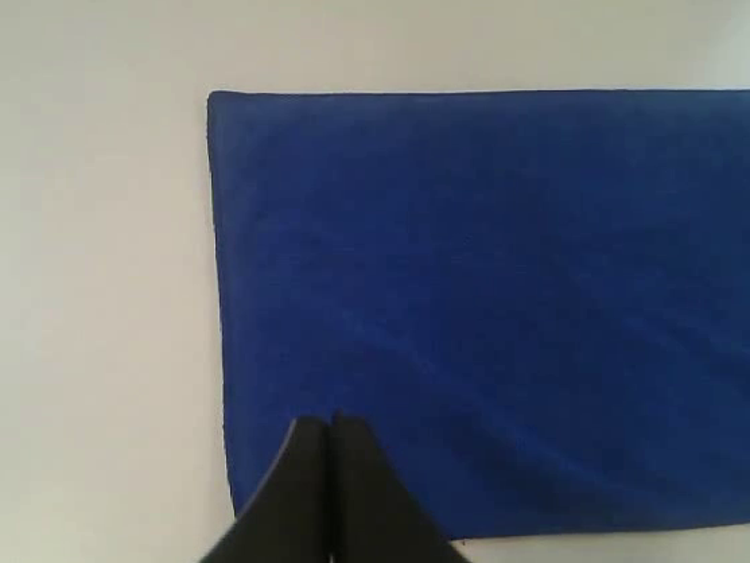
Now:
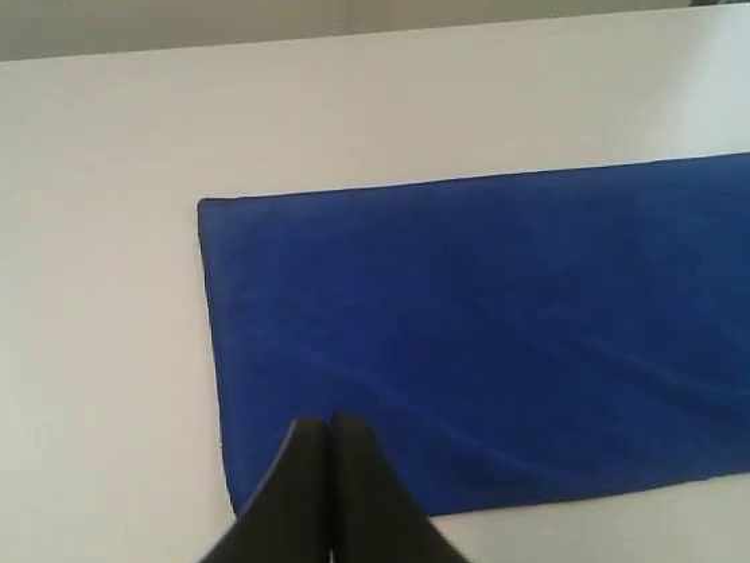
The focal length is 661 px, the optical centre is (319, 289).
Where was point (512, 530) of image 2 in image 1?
out of view
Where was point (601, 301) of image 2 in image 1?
[707, 268]
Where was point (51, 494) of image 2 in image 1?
[8, 472]
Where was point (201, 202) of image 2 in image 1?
[212, 96]
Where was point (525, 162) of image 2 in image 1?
[622, 72]
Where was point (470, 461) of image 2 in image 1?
[531, 470]
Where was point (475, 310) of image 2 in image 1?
[549, 269]
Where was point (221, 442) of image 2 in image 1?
[222, 419]
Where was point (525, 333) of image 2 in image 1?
[610, 304]
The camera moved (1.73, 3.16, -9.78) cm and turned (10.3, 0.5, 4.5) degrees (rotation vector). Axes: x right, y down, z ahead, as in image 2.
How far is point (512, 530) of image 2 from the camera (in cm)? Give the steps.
Match in image 1: out of view, so can't triangulate
Depth by eye ≈ 37.4 cm
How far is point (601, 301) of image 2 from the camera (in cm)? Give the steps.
Match in image 1: (707, 268)
Lens distortion: small
With the camera's turn undone = (707, 268) rotated by (-10.3, -0.5, -4.5) degrees = (704, 357)
Disparity in x = 704 − 601 = 103 px
Pixels from centre = 704 − 319 = 385 px
Depth = (focal length × move right − pixels from centre × move ahead) / disparity = (661 × 1.73 − 385 × (-9.78)) / 103 = (1143.53 − (-3765.3)) / 103 = 4908.83 / 103 = 47.7 cm
